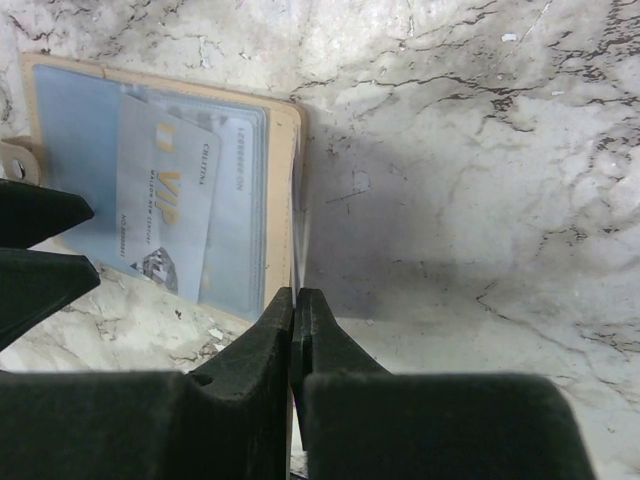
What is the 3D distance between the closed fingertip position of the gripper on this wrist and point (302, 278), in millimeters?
34

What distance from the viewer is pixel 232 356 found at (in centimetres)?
8.6

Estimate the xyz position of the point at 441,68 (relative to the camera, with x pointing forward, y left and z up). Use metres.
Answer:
(0.132, -0.037, 0.052)

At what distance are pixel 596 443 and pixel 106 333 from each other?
26.2 cm

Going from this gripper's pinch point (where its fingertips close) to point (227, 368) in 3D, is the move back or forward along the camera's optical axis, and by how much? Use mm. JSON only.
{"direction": "back", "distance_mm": 70}

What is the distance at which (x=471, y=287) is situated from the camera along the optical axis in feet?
0.501

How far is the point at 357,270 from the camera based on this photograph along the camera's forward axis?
171 mm

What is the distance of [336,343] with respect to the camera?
0.305ft

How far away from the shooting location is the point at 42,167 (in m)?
0.225

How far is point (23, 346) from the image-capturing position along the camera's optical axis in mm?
331

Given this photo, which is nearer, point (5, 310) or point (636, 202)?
point (636, 202)

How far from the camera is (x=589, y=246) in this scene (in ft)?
0.431

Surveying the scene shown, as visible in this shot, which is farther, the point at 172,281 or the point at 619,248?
the point at 172,281

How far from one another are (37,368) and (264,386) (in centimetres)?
35.0

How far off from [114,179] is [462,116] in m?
0.159

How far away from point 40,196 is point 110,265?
0.048 m

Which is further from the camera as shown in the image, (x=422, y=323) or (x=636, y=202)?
(x=422, y=323)

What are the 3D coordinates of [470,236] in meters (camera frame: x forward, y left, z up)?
(0.147, -0.051, 0.001)

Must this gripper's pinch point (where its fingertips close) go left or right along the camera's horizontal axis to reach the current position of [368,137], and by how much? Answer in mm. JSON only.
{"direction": "right", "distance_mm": 23}

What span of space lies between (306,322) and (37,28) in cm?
20.1

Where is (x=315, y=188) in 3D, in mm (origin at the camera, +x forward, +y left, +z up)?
(167, 2, 20)

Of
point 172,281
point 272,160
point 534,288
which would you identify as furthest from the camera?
point 172,281

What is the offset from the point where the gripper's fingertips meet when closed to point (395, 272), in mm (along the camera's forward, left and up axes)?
(15, -35, 7)

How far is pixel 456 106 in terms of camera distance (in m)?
0.134

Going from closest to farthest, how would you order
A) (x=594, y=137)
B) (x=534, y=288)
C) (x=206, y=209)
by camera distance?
(x=594, y=137) < (x=534, y=288) < (x=206, y=209)

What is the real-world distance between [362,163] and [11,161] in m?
0.199

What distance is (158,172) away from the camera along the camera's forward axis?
19.3 cm
